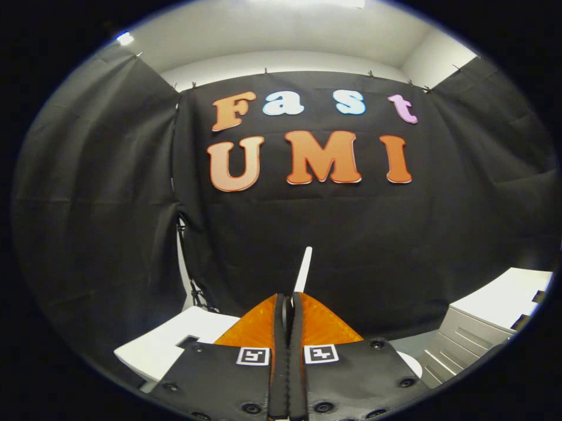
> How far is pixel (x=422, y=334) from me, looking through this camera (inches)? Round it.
Estimated at 34 in.
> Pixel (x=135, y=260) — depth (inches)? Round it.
Maybe 26 in.
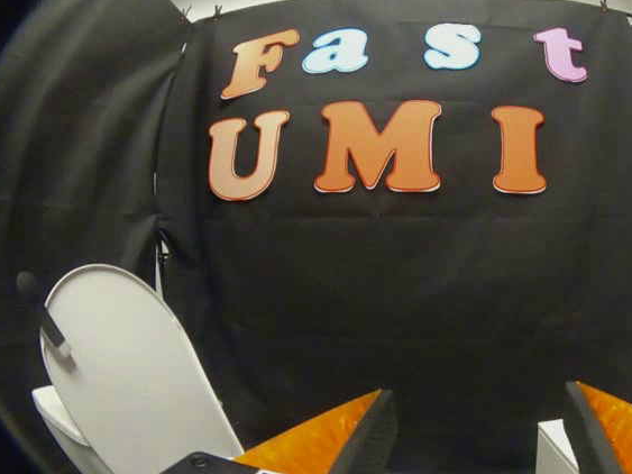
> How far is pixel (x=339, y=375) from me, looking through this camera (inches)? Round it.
Estimated at 47 in.
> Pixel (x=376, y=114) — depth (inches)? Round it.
Maybe 45 in.
